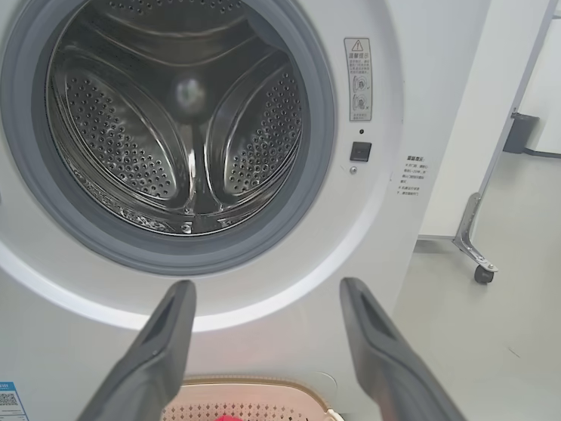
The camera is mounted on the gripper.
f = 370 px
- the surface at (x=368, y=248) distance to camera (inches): 17
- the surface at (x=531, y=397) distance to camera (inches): 28
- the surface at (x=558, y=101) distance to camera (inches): 108
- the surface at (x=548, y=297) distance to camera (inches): 42
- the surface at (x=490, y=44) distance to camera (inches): 37
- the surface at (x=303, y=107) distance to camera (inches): 15
